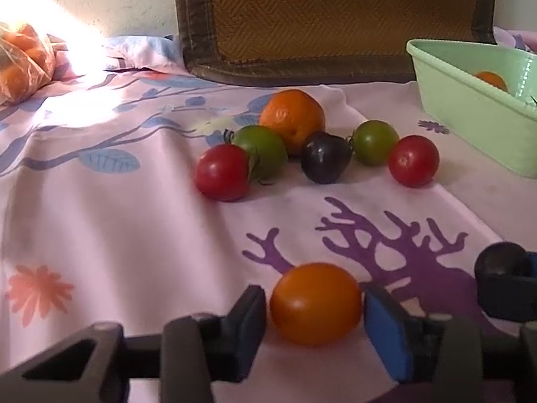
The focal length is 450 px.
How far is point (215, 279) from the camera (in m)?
0.18
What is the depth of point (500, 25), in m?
0.57
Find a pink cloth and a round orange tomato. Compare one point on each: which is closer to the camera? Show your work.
Pink cloth: pixel (47, 217), depth ≈ 19.0 cm
Round orange tomato: pixel (315, 301), depth ≈ 14.3 cm
Comparison: 14.3 < 19.0
Closer: round orange tomato
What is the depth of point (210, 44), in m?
0.43
